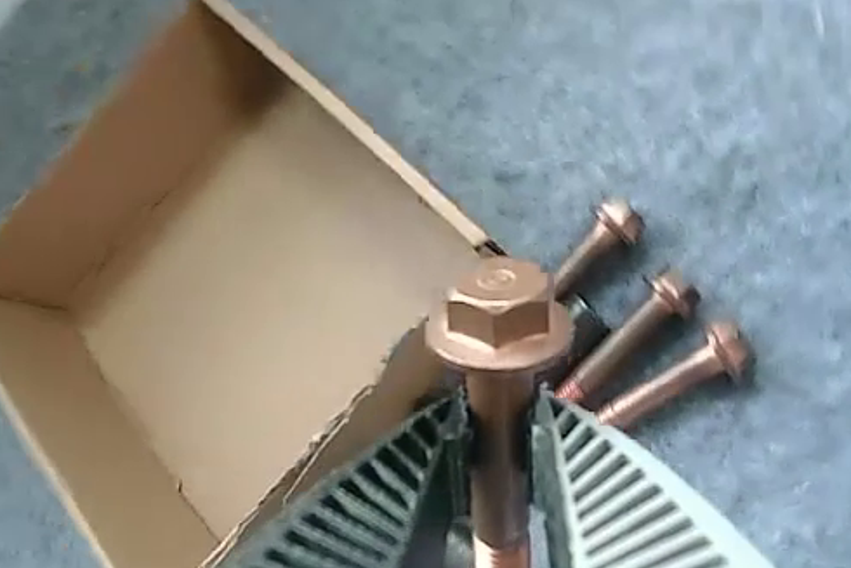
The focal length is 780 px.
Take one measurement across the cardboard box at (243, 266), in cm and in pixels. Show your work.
Actual size ≈ 15.1 cm
Edge pixels: (54, 482), (367, 126)
Apparent size = √((367 - 54)² + (482 - 126)²) = 474 px
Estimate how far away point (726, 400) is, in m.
0.239
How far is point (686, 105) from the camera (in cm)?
26.5
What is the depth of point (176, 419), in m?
0.298
